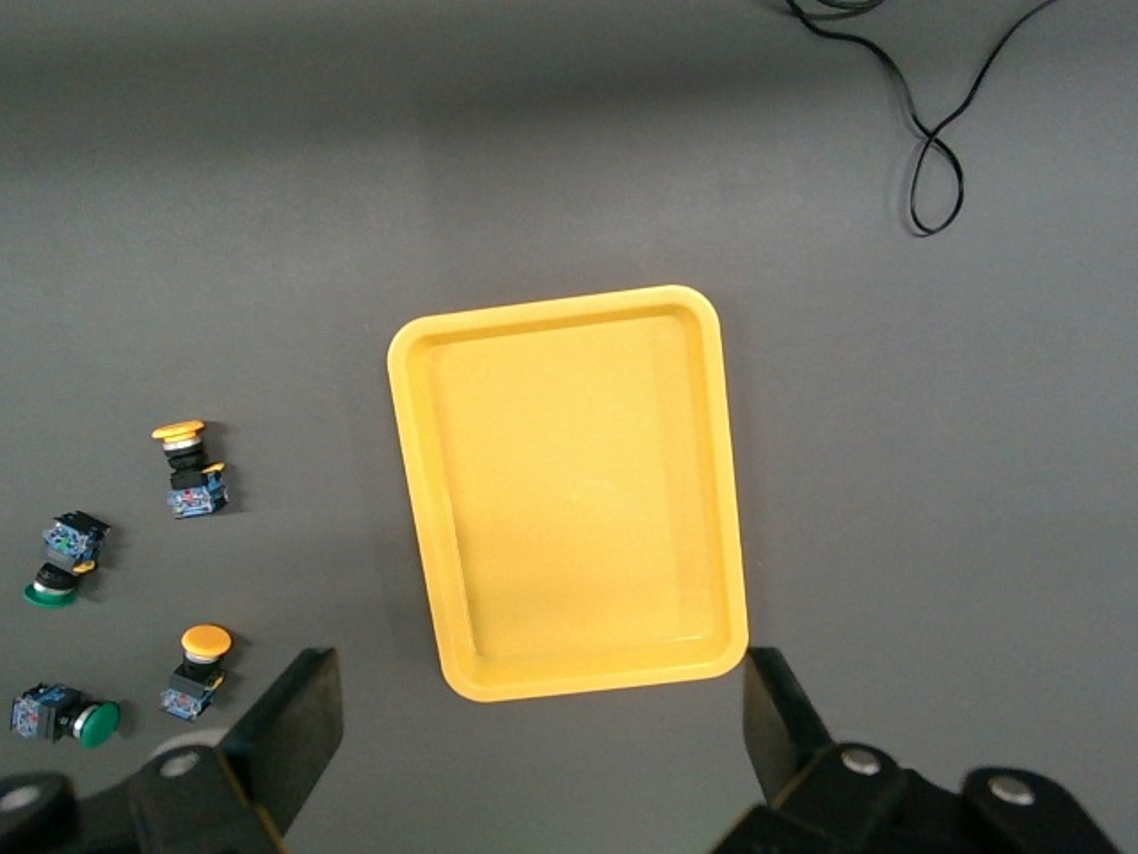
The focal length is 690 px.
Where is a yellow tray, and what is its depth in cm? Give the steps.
Location: (416, 534)
Endpoints: (547, 302), (596, 690)
Apparent size = sqrt((596 - 547)^2 + (690 - 302)^2) = 391 px
Real size ≈ 33.4 cm
Depth = focal length * real size / apparent size = 690 * 33.4 / 391 = 58.9 cm
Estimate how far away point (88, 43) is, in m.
0.545
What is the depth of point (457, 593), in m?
0.594
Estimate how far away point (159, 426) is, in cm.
59.6
